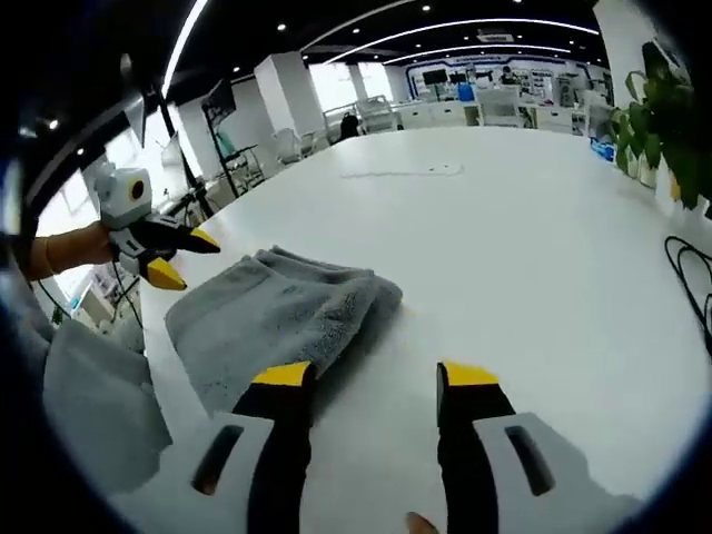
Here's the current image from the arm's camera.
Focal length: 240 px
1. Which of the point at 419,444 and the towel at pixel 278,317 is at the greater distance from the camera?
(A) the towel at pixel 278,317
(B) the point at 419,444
A
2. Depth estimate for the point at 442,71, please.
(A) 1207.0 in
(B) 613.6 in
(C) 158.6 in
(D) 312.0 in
C
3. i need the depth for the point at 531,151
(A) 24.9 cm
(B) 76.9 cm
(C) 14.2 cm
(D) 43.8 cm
D
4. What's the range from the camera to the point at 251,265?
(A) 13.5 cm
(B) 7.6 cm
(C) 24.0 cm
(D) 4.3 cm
C
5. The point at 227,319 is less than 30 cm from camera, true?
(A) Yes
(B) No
A
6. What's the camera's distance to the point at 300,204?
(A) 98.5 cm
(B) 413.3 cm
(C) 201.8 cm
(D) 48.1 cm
D
